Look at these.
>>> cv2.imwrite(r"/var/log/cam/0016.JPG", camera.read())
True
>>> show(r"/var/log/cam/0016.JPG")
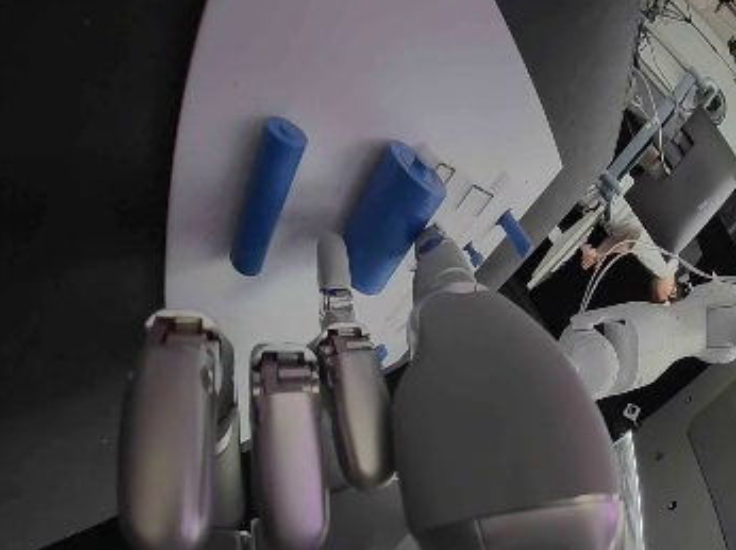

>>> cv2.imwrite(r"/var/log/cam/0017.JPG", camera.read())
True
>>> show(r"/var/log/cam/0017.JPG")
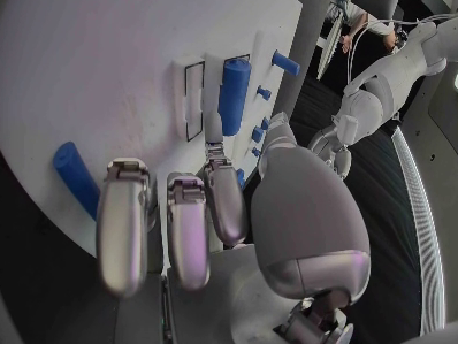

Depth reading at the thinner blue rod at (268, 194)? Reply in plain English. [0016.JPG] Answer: 3.3 in, roughly.
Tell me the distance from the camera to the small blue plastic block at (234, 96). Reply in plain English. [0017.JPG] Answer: 5.0 in.
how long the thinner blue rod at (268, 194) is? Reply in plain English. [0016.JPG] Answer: Estimated 1.9 in.
